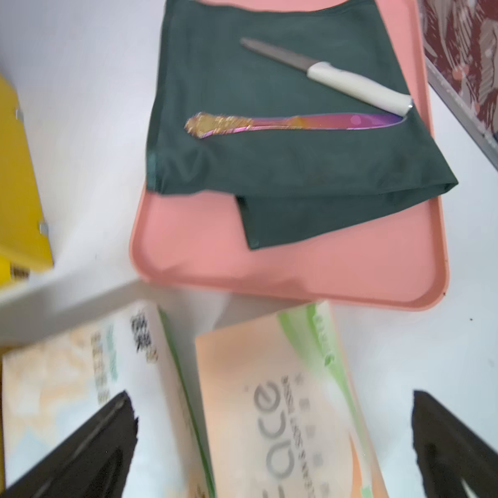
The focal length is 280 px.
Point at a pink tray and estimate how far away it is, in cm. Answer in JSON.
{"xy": [301, 267], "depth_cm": 24.1}
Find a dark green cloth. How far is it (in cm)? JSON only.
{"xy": [280, 150], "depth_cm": 26.8}
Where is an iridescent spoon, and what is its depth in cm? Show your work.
Position in the image: (301, 123)
Edges: (184, 125), (392, 125)
Span in the image = 392 - 184 = 208 px
True span ≈ 20.6 cm
Distance = focal length · true span / span in the image = 280 · 20.6 / 208 = 27.7 cm
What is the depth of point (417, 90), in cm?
30.3
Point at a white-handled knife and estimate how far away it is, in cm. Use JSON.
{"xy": [344, 80], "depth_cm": 29.0}
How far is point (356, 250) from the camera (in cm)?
24.6
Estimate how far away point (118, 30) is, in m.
0.327
